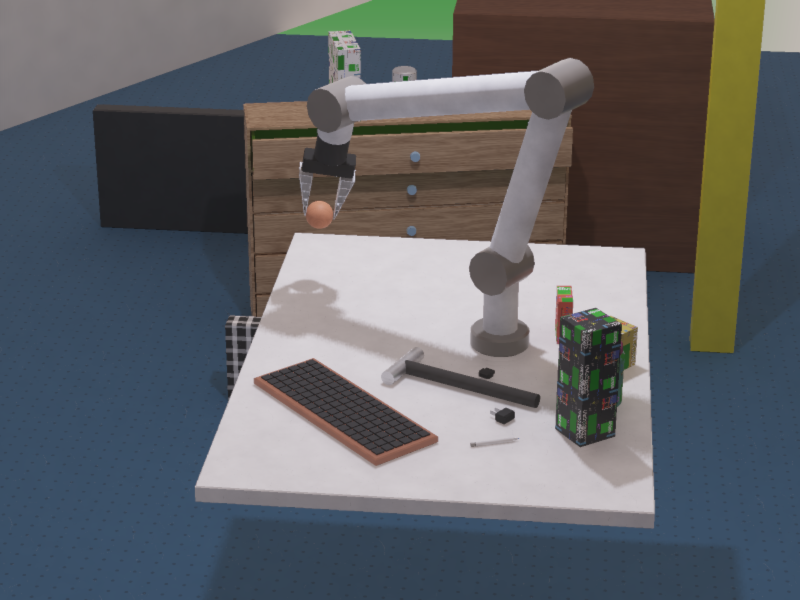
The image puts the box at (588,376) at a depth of 302 cm.
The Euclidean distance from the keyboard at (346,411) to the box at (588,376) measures 42 cm.
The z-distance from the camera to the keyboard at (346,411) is 314 cm.
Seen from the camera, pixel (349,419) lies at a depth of 312 cm.
